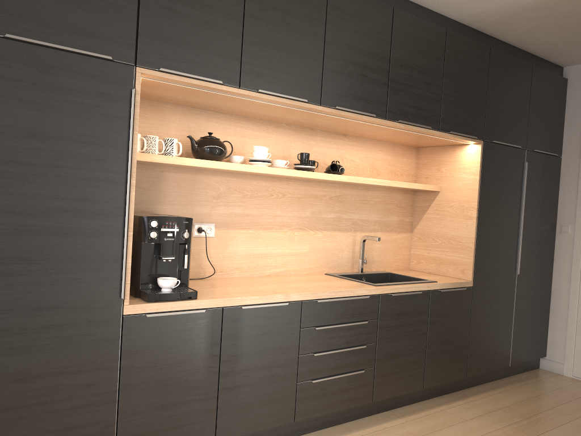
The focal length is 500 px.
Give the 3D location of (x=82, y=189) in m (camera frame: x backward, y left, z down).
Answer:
(-2.09, 0.86, -0.12)

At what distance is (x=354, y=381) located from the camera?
3093 millimetres

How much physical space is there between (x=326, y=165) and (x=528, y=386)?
2.42 metres

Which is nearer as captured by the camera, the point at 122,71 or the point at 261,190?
the point at 122,71

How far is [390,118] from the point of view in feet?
10.3

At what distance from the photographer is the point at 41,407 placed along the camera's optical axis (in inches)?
80.4

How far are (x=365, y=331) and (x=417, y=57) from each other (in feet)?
5.86

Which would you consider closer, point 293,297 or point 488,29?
point 293,297

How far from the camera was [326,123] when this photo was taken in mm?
3261

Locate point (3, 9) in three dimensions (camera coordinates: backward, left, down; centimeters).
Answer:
(-188, 107, -78)

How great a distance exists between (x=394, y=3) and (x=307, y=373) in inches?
91.6

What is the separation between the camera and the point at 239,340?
2.59 meters

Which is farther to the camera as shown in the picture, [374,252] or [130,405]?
[374,252]

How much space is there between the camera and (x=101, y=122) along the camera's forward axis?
2.12 metres

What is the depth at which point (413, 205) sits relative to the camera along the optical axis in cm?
422

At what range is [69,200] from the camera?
2.06 meters

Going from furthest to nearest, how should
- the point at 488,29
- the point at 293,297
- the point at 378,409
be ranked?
the point at 488,29, the point at 378,409, the point at 293,297

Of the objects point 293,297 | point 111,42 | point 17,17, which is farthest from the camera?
point 293,297

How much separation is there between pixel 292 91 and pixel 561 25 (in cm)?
216

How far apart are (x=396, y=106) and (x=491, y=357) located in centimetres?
219

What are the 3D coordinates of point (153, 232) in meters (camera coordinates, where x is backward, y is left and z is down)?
(-2.39, 0.65, 0.07)

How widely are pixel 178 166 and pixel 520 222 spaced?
9.31ft

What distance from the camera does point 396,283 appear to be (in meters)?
3.35
